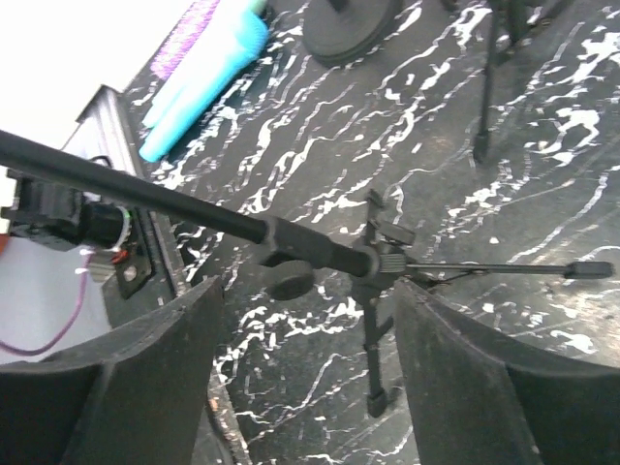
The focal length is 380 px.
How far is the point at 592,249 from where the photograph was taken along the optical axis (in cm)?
24.4

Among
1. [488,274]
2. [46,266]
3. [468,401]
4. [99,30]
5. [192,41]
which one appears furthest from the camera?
[46,266]

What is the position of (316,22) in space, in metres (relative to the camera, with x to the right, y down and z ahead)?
(0.006, -0.229, 0.404)

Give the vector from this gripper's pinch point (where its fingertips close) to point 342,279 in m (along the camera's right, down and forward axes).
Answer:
(0.030, 0.019, 0.190)

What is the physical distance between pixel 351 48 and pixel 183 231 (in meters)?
0.29

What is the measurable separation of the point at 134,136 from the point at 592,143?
58.9cm

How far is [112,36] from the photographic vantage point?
62.1 centimetres

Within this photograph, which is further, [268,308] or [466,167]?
[268,308]

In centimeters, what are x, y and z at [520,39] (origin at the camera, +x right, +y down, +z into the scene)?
(15.6, -14.7, 27.9)

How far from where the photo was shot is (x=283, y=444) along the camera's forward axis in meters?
0.34

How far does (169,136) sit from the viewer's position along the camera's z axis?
501 millimetres

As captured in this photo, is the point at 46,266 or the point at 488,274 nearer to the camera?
the point at 488,274

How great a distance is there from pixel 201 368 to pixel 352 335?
218 mm

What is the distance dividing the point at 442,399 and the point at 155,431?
69 millimetres

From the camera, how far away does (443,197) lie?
0.30 m

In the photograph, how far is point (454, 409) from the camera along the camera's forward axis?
0.282ft

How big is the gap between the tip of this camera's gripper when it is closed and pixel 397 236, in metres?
0.10

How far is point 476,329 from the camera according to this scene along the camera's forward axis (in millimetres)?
93

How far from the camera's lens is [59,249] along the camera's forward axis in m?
0.47

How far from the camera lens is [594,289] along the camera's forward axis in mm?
239

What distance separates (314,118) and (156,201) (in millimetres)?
290

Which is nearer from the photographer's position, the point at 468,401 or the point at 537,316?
the point at 468,401

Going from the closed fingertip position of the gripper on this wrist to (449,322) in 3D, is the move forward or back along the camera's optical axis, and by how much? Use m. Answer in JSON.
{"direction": "back", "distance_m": 0.052}

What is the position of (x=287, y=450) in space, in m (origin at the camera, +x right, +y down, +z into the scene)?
(-0.021, 0.189, 0.332)

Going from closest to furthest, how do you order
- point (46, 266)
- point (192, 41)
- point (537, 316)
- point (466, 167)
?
point (537, 316)
point (466, 167)
point (192, 41)
point (46, 266)

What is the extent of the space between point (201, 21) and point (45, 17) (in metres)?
0.27

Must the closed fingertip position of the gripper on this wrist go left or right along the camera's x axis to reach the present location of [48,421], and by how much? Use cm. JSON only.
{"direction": "left", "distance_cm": 3.6}
